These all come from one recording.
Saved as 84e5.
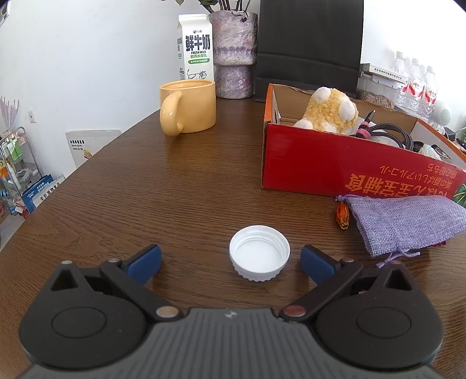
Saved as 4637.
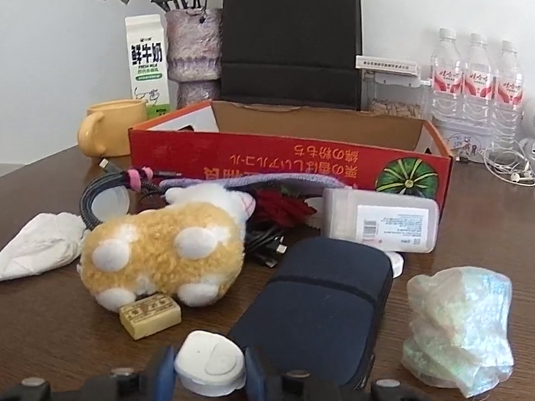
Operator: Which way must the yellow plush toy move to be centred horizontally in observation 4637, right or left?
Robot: right
